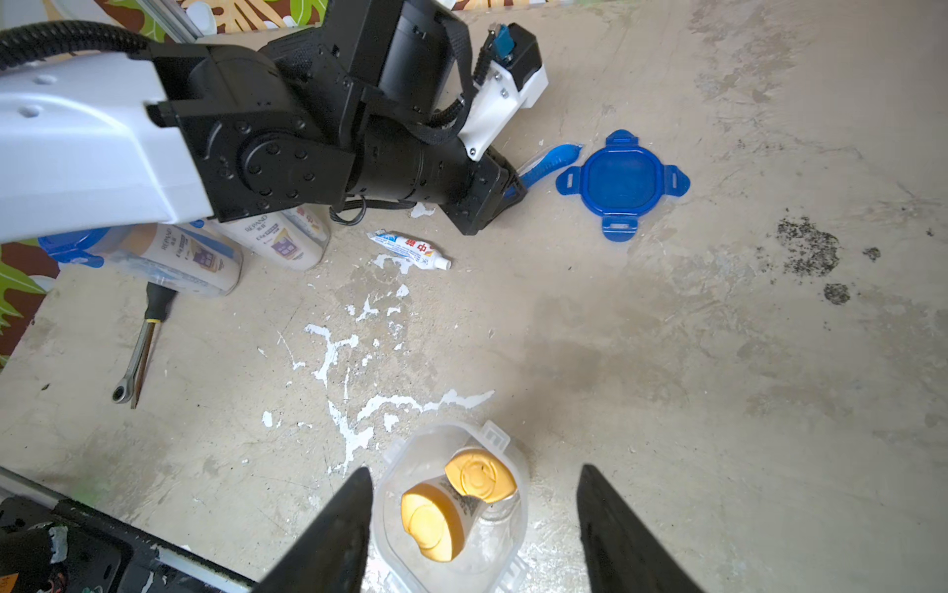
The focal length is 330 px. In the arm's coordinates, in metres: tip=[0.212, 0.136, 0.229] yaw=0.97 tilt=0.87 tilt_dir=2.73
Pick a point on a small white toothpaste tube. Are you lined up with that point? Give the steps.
Small white toothpaste tube: pixel (416, 250)
Spot straight below the gripper: (511, 465)
Error right in the image ≈ -0.111 m
Error up in the image ≈ 0.194 m
Image right, in the arm's axes = (cos(yaw), sin(yaw)) = (cos(0.97), sin(0.97)) = (0.565, 0.825)
Image up, in the arm's axes = (-sin(yaw), cos(yaw)) = (-0.825, 0.565)
Move = error right × image right + error up × image up = -0.111 × (0.565, 0.825) + 0.194 × (-0.825, 0.565) = (-0.223, 0.018) m
Target = tip + move = (0.212, 0.136) + (-0.223, 0.018) = (-0.011, 0.154) m
Distance to move = √((-0.223)² + 0.018²) = 0.224 m
Lined up (within 0.02 m)? 0.224 ≥ 0.02, so no
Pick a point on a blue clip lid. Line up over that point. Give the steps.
Blue clip lid: pixel (620, 182)
Spot straight below the gripper: (511, 465)
Error right in the image ≈ 0.112 m
Error up in the image ≈ 0.252 m
Image right, in the arm's axes = (cos(yaw), sin(yaw)) = (cos(0.97), sin(0.97)) = (0.565, 0.825)
Image up, in the arm's axes = (-sin(yaw), cos(yaw)) = (-0.825, 0.565)
Move = error right × image right + error up × image up = 0.112 × (0.565, 0.825) + 0.252 × (-0.825, 0.565) = (-0.145, 0.235) m
Target = tip + move = (0.212, 0.136) + (-0.145, 0.235) = (0.067, 0.371) m
Distance to move = √((-0.145)² + 0.235²) = 0.276 m
Lined up already (within 0.02 m)? 0.276 ≥ 0.02, so no
